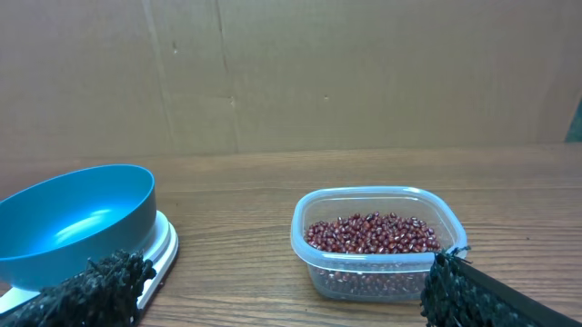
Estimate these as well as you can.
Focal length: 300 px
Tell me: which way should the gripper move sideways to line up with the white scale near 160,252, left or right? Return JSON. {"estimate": "left"}
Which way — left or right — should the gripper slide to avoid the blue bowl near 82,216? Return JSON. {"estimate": "right"}
